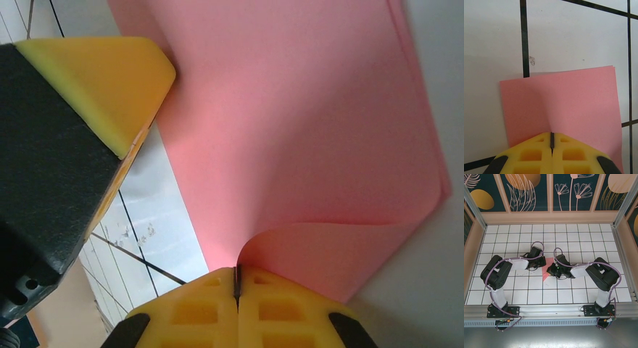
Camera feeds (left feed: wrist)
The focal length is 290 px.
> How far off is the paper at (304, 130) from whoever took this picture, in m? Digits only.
0.07
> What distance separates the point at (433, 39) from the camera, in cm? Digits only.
4
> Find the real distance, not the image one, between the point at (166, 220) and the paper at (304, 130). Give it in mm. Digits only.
102
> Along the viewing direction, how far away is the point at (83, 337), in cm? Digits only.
58
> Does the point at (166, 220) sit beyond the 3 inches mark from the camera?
yes
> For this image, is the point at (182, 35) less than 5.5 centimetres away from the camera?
no
